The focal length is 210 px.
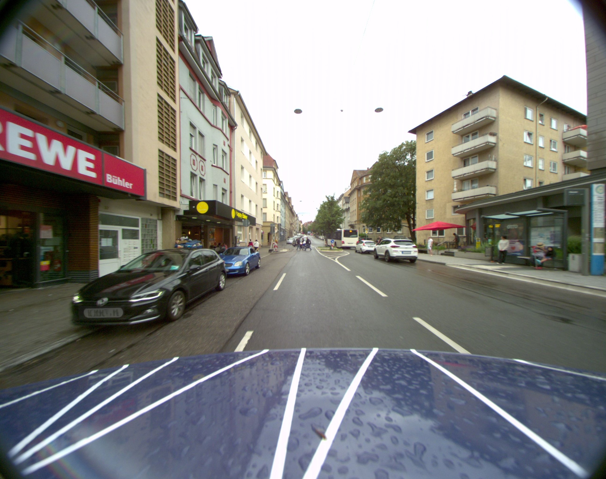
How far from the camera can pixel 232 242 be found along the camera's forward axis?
70.3 feet

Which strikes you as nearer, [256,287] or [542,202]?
[256,287]

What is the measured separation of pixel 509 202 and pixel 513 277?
11.1m

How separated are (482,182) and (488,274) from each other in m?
19.9

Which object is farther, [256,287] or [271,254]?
[271,254]

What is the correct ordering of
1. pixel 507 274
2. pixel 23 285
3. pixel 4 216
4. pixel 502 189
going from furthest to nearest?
1. pixel 502 189
2. pixel 507 274
3. pixel 23 285
4. pixel 4 216

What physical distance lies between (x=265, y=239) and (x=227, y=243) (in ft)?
84.6

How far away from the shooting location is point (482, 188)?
2260 centimetres

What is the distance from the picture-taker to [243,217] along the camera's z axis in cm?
1685

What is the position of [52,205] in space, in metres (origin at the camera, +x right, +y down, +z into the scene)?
(-8.34, -1.19, 7.06)

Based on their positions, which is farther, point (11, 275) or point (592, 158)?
point (592, 158)

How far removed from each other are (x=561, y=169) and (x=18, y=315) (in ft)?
156

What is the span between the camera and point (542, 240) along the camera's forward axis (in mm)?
10161

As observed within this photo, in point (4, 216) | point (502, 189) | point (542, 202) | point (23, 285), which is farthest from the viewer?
point (502, 189)

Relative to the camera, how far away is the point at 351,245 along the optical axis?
3059 centimetres

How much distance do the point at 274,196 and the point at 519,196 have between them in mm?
40784

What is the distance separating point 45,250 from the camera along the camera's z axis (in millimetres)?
7085

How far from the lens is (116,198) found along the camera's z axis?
25.3ft

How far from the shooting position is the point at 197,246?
40.8 feet

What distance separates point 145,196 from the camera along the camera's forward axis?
923cm

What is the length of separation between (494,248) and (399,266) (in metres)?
5.69

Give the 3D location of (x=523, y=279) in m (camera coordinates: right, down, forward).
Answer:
(8.56, 1.47, 8.30)

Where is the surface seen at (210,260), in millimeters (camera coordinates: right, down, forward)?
(-2890, 574, 6583)
